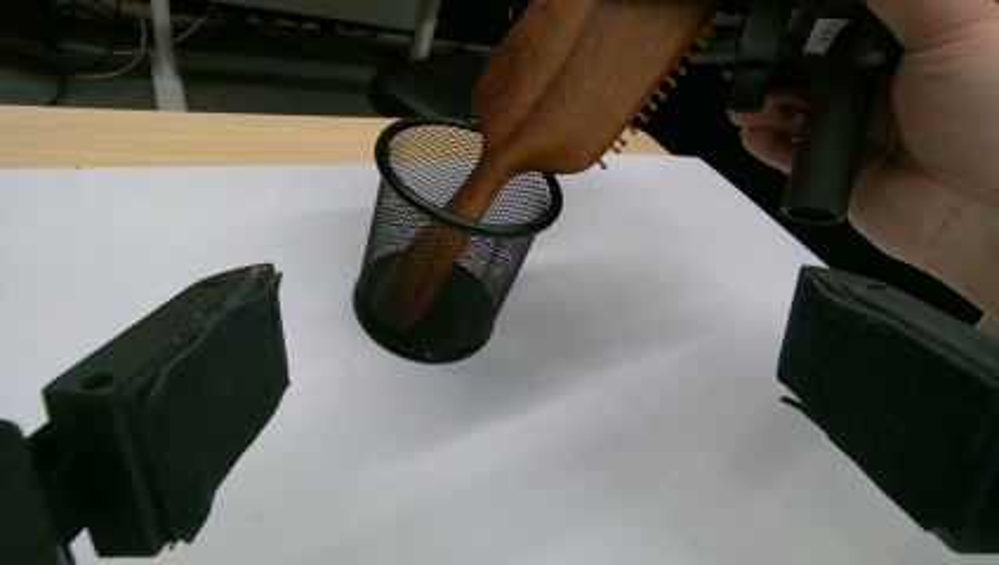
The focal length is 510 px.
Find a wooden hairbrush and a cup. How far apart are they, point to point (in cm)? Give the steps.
Wooden hairbrush: pixel (587, 55), depth ≈ 24.1 cm
Cup: pixel (427, 149), depth ≈ 25.8 cm
Difference across the image ≈ 8.8 cm
Depth difference = 25.8 − 24.1 = 1.7 cm
Straight-line distance = √(difference across the image² + depth difference²) = √(8.8² + 1.7²) = 9.0 cm
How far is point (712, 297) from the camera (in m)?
0.41
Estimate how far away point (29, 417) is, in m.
0.19
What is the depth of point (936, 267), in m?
0.21
